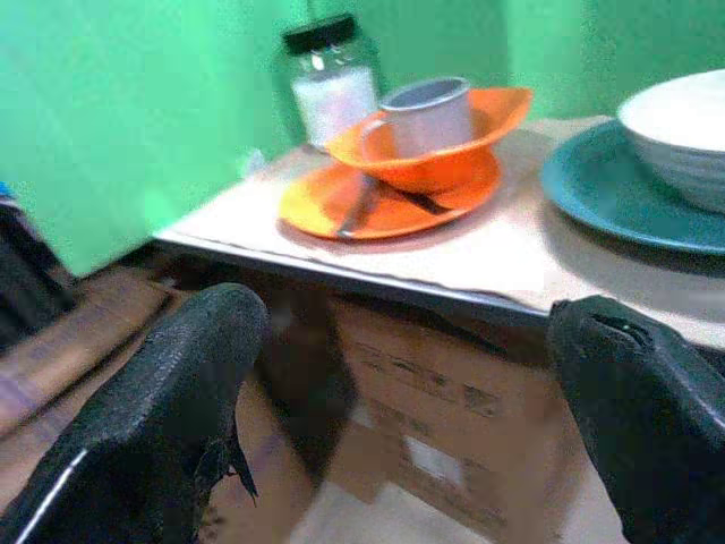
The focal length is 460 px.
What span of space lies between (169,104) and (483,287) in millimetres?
404

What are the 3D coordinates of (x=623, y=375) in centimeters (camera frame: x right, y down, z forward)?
(4.1, 1.6, 7.3)

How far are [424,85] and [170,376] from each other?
41.8 cm

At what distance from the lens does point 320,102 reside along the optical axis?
0.557 metres

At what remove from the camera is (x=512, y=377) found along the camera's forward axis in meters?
0.499

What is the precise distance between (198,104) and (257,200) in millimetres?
130

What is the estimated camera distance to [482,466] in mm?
654

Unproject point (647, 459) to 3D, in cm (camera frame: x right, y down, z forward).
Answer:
(4.1, 2.7, 6.7)

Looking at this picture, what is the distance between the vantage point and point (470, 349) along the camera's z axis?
515 mm

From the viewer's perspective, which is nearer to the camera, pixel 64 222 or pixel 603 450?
pixel 603 450

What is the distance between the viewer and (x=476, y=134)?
43.4cm

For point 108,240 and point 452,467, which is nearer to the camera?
point 108,240

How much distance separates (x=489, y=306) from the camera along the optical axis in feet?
0.957

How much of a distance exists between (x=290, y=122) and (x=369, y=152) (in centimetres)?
22.9

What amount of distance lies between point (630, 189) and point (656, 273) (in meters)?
0.095

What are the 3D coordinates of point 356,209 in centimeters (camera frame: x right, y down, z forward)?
(-0.9, -6.1, 42.6)

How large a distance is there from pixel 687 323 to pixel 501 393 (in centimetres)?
30.5

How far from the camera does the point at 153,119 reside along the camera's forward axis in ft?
1.621

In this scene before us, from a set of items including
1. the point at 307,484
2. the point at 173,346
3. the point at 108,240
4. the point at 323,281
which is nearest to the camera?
the point at 173,346

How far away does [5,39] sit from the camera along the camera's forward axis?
395 millimetres

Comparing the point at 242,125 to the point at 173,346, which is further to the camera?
the point at 242,125

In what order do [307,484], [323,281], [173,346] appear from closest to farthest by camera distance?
[173,346]
[323,281]
[307,484]

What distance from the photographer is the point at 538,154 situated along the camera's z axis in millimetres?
440
